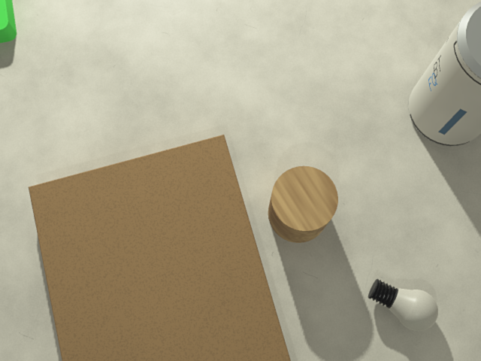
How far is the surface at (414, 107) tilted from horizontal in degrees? 90°
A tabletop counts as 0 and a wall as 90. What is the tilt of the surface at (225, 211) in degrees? 0°
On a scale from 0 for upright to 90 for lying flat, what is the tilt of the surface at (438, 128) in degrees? 0°
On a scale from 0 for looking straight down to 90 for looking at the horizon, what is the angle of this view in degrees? 15°
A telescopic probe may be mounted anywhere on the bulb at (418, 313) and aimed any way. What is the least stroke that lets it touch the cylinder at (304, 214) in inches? 2.1 in
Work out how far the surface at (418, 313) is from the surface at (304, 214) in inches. 4.3 in
